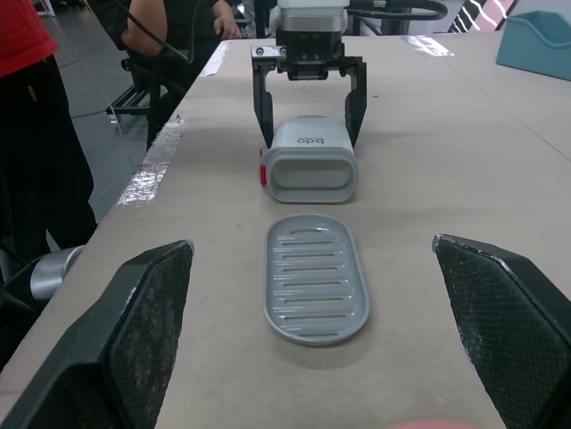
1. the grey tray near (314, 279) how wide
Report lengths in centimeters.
About 5.6 cm, judging by the image.
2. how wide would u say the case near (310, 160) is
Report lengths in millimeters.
It measures about 66 mm.
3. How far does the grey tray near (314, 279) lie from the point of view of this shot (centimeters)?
Roughly 19.7 cm from the viewpoint.
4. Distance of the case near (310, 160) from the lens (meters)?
It's 0.244 m away.
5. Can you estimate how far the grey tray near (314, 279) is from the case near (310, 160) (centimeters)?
Straight line: 8.7 cm.
